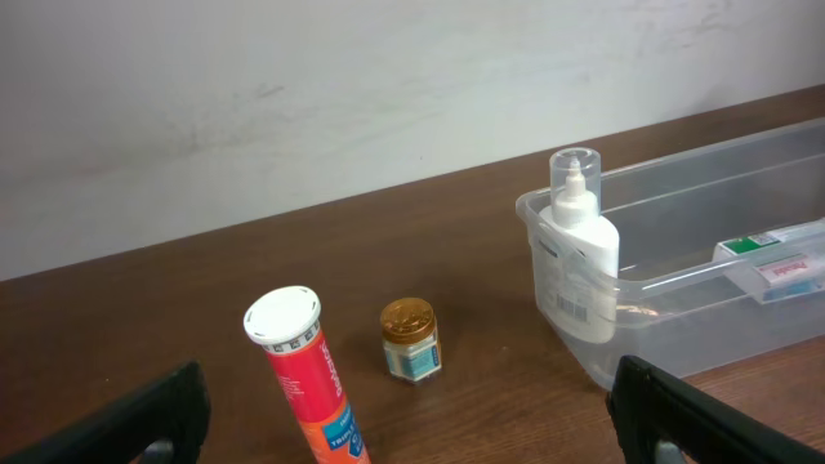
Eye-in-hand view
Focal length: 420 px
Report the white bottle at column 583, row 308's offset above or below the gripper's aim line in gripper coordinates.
The up/down offset of the white bottle at column 583, row 308 from the tool axis, in gripper coordinates, is 8.9 cm down.
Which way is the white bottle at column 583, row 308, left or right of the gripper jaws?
My answer: right.
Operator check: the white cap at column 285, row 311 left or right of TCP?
Left, I think.
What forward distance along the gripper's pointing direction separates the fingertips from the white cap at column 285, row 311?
7.4 cm forward.
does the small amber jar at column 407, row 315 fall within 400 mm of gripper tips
yes
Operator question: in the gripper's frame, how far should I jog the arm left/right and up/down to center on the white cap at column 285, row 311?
Aligning the claw with the white cap at column 285, row 311 in the gripper's frame takes 5.4 cm left and 3.6 cm down.
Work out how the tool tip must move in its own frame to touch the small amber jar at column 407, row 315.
You'd move 0.4 cm left, 10.9 cm down and 16.8 cm forward.
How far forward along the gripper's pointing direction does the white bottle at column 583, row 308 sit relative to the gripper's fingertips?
14.8 cm or so.
